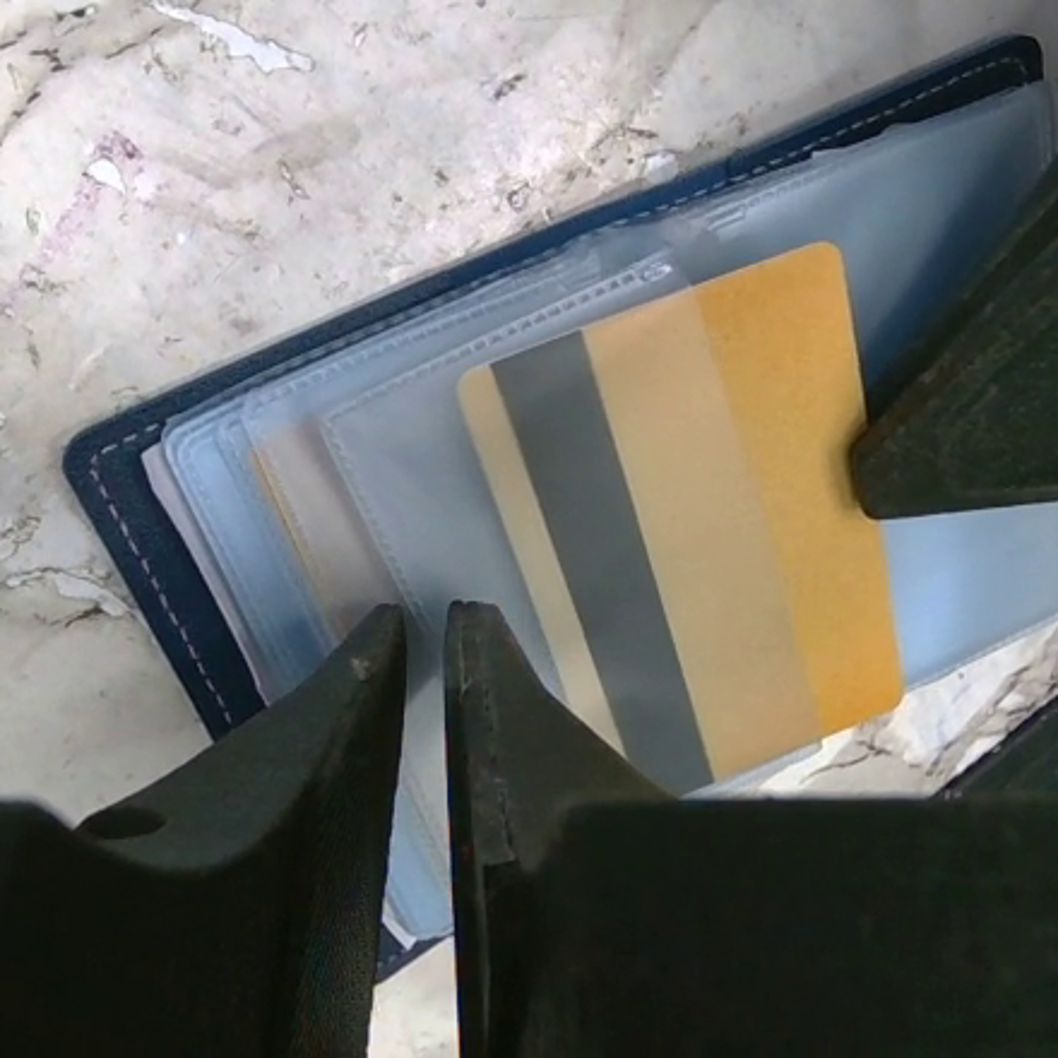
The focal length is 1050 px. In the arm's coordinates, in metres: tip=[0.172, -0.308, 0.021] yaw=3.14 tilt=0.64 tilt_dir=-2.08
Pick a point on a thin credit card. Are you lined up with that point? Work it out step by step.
Thin credit card: at (667, 426)
Spot straight below the gripper: (399, 588)
Gap right in the picture ≈ 0.033 m
Gap up in the picture ≈ 0.028 m
Picture right, in the arm's axes = (cos(yaw), sin(yaw)) = (cos(3.14), sin(3.14)) = (-1.000, 0.002)
Picture up, in the arm's axes = (-sin(yaw), cos(yaw)) = (-0.002, -1.000)
Move = gap right × picture right + gap up × picture up = 0.033 × (-1.000, 0.002) + 0.028 × (-0.002, -1.000) = (-0.033, -0.028) m
New position = tip + move = (0.172, -0.308) + (-0.033, -0.028) = (0.139, -0.336) m
Distance to move = √((-0.033)² + (-0.028)²) = 0.043 m
Lined up (within 0.02 m)? 0.043 ≥ 0.02, so no
